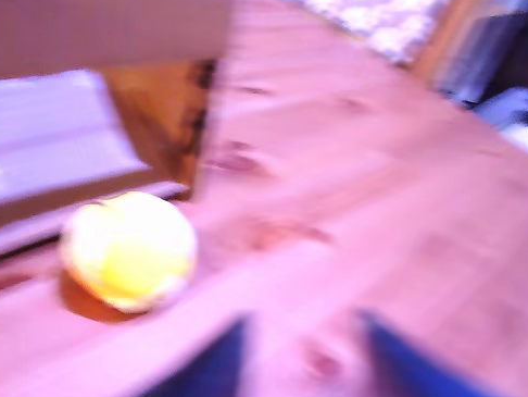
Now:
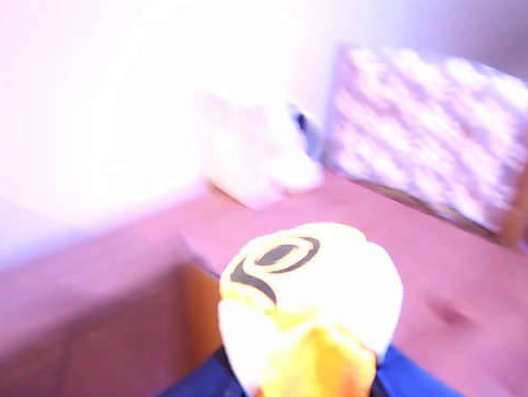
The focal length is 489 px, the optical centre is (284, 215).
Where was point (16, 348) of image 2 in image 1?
out of view
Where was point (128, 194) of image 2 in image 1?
out of view
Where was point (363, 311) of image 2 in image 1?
moved
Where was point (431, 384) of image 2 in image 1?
on the gripper
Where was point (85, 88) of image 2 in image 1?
out of view
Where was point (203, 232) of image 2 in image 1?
out of view
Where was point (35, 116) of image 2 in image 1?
out of view
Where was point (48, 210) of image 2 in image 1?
out of view
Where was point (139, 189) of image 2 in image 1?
out of view
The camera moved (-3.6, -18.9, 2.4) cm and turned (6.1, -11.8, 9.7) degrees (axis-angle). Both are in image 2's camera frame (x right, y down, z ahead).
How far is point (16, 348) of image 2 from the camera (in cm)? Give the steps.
In image 1: out of view, so can't triangulate
Depth by eye ~ 44.8 cm
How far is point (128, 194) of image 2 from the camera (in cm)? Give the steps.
In image 1: out of view, so can't triangulate
Depth by eye ~ 60.3 cm
